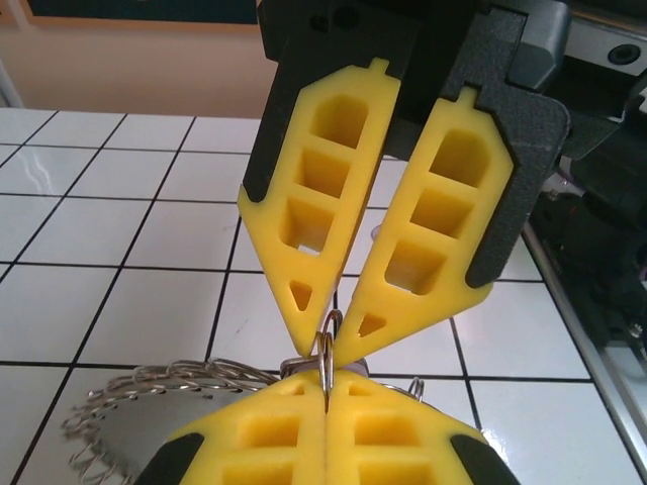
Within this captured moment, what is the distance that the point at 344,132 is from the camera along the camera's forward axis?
96 millimetres

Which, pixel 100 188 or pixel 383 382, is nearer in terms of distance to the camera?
pixel 383 382

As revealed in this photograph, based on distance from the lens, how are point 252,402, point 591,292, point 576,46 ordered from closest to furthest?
point 252,402 → point 576,46 → point 591,292

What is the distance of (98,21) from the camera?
54.7cm

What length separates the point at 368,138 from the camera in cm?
8.6

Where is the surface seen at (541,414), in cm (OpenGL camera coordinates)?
(15.9, -12.3, -28.6)

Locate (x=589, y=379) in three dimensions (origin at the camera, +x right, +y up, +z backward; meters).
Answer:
(0.208, -0.105, -0.307)

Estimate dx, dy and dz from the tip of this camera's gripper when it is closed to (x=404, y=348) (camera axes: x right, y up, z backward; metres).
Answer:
(0.066, -0.049, -0.228)

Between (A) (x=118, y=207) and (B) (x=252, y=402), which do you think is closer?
(B) (x=252, y=402)

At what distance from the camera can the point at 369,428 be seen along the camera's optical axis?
7.3cm

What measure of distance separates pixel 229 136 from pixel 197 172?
9.0 cm

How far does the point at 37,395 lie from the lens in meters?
0.282

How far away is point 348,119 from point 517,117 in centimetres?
3.6

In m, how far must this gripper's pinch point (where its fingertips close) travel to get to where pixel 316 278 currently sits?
0.028

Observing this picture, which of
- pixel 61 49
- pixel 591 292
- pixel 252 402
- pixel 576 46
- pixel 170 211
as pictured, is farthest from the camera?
pixel 61 49

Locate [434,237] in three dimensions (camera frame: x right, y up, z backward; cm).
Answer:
(2.4, 0.1, -8.5)

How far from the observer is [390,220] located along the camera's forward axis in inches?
3.35

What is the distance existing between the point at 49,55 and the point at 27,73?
5.2 centimetres

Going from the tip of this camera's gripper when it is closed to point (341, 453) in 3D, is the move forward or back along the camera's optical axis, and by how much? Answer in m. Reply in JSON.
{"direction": "back", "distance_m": 0.034}

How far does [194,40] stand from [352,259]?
0.406 meters

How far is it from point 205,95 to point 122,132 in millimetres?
140

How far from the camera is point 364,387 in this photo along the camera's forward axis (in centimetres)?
8.1

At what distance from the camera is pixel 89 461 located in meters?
0.249

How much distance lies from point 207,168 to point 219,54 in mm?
200

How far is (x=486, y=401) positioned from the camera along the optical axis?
11.51 inches

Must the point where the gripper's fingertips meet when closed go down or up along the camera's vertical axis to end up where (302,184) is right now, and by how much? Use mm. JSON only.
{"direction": "up", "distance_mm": 49}

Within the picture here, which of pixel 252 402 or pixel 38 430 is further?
pixel 38 430
